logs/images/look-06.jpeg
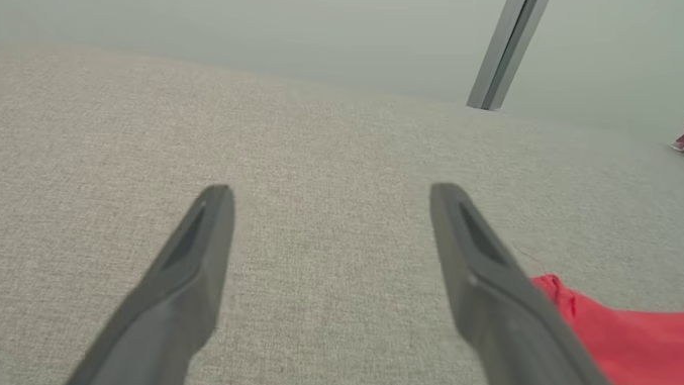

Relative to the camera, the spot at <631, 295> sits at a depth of 12.0 inches.
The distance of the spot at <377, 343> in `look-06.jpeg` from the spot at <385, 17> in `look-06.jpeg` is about 23.4 inches.
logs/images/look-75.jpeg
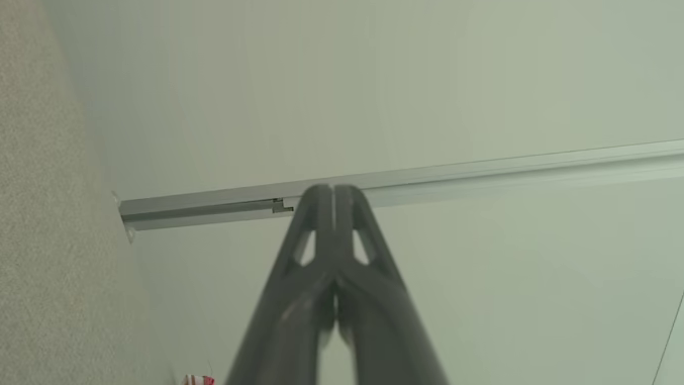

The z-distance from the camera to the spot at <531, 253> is 34.5 inches.
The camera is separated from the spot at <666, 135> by 30.6 inches.
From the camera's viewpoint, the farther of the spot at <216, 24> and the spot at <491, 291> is the spot at <491, 291>.
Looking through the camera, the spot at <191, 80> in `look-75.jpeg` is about 26.2 inches away.
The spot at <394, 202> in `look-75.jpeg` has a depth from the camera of 31.5 inches.
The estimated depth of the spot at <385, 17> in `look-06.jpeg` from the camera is 28.8 inches.
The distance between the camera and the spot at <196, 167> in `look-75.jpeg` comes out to 29.0 inches.
